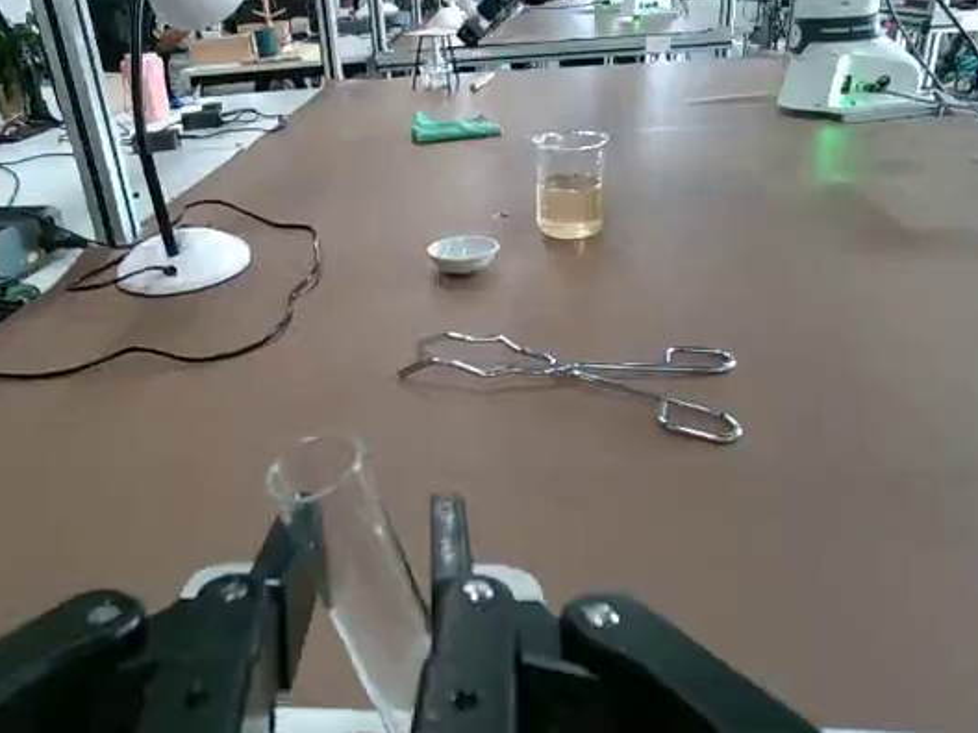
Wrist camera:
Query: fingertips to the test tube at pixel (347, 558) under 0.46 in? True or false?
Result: False
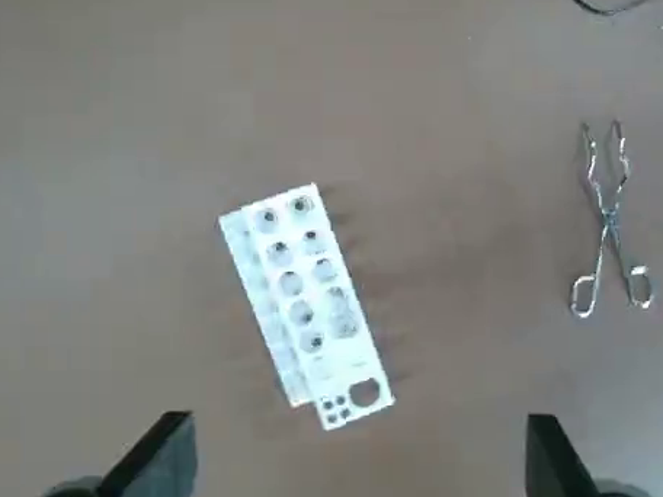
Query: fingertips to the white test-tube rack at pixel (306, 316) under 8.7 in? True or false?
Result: False
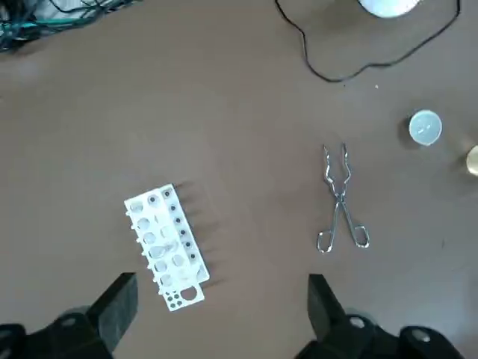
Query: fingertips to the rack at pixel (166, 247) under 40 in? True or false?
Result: True
